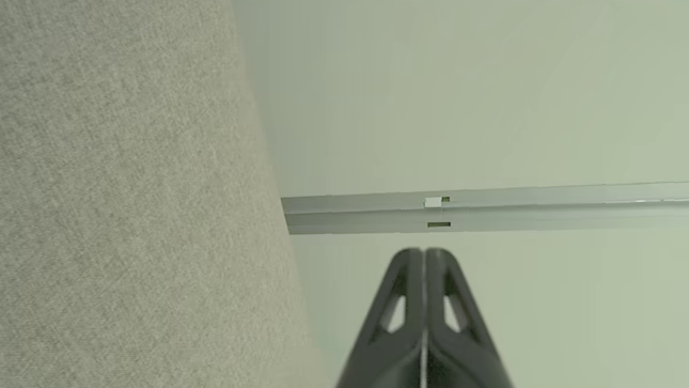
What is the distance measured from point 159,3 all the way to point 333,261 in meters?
0.615

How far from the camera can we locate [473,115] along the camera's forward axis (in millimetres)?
686

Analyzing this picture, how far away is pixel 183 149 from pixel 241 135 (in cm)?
7.7

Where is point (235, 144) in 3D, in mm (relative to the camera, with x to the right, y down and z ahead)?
(-68, -30, 342)

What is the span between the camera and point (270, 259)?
39.3cm

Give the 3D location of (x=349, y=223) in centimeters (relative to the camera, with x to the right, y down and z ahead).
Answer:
(1.0, 4.7, 80.0)

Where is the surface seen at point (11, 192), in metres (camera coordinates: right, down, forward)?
(-0.107, 0.000, 0.178)

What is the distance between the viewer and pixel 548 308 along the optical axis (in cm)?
79.3

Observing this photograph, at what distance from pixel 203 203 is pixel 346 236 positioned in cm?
53.5

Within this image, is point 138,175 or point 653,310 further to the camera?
point 653,310

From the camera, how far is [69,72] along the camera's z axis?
0.679 feet

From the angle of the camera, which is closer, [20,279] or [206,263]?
[20,279]

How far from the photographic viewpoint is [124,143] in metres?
0.234

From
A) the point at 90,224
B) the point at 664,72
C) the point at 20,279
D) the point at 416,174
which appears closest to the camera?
the point at 20,279

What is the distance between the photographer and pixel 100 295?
21.3 cm

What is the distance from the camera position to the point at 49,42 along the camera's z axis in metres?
0.199

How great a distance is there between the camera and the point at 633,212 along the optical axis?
27.28 inches

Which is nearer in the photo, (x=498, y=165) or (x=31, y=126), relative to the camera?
(x=31, y=126)

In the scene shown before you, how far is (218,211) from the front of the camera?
0.313 metres

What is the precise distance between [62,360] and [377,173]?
585 millimetres

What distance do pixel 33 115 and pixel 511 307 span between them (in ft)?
2.476

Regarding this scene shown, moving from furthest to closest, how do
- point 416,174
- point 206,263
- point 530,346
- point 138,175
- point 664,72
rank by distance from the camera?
point 530,346
point 416,174
point 664,72
point 206,263
point 138,175

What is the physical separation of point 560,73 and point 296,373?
0.480 meters
